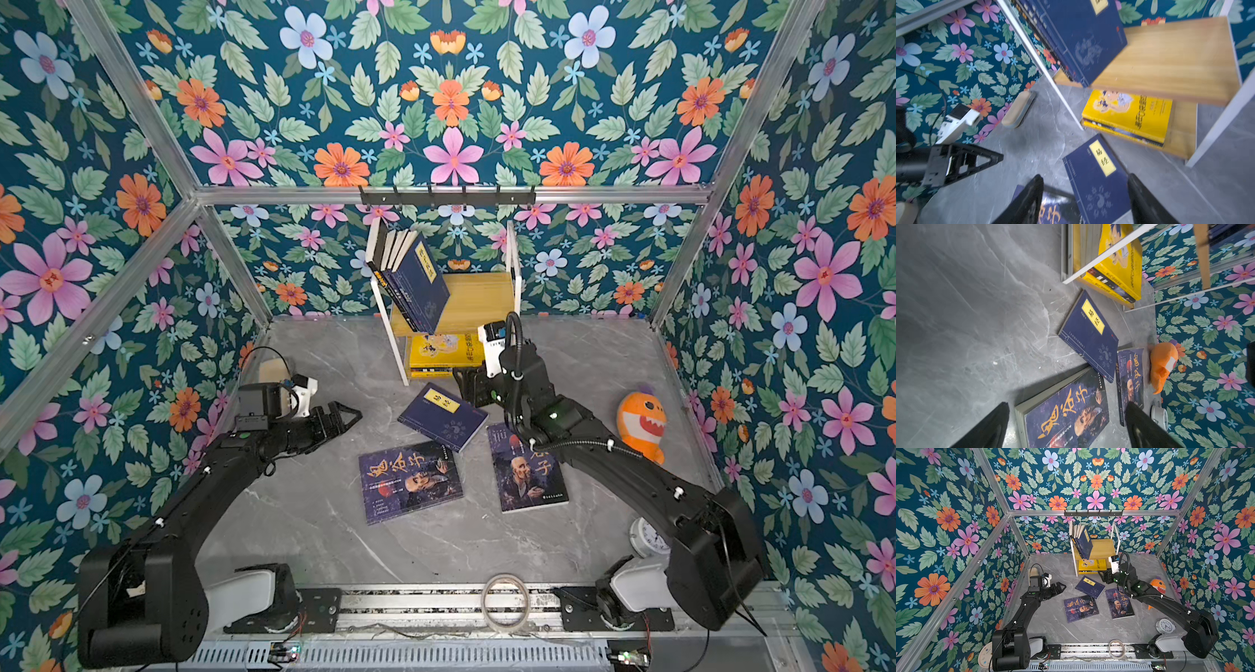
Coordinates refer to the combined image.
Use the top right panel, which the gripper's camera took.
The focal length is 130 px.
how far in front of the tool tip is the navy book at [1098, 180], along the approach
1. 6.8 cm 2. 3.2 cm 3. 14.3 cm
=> 3
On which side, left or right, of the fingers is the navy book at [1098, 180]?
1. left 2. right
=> 2
